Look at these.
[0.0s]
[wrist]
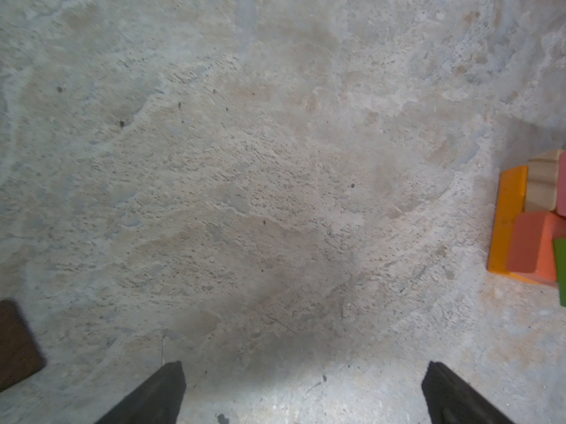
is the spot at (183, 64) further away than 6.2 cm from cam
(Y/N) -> Y
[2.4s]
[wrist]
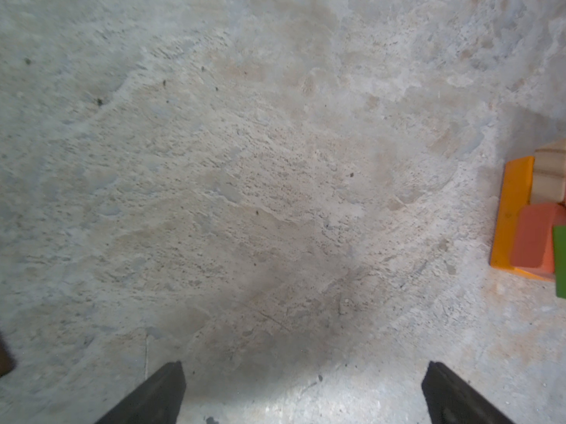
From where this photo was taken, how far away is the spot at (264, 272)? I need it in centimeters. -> About 12 cm from the camera.
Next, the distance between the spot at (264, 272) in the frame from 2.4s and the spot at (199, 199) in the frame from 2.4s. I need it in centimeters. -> Roughly 4 cm.
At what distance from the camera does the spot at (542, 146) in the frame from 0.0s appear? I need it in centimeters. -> 15 cm.
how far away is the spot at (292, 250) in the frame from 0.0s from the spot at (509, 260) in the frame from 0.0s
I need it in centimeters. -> My estimate is 11 cm.
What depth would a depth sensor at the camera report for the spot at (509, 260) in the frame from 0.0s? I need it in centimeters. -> Roughly 12 cm.
